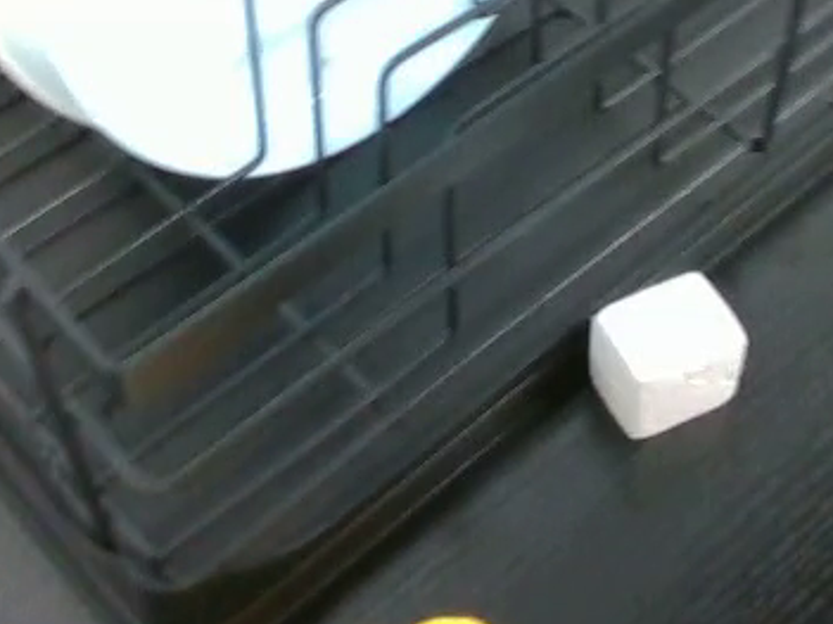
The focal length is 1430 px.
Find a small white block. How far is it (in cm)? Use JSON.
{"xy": [668, 354], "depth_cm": 41.0}
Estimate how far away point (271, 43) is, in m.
0.431
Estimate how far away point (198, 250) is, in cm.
45.4
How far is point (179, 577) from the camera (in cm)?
38.7
